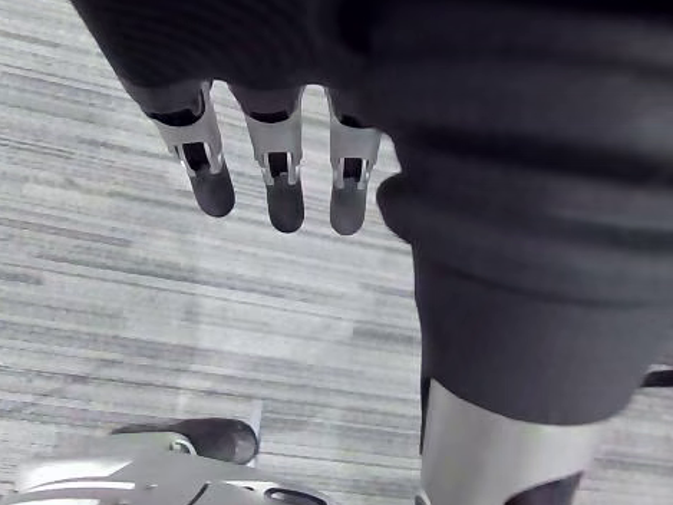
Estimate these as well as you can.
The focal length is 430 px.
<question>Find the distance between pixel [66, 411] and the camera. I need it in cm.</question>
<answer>Its depth is about 52.7 centimetres.</answer>
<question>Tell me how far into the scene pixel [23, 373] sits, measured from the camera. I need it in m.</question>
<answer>0.530 metres.</answer>
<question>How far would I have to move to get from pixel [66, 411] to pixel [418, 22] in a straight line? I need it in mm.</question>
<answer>Around 617 millimetres, point to point.</answer>
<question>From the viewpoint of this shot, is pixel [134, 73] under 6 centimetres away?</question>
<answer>Nope.</answer>
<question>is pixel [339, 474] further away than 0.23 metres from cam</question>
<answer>Yep.</answer>
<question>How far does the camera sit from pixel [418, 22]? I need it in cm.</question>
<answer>Looks like 5.1 centimetres.</answer>
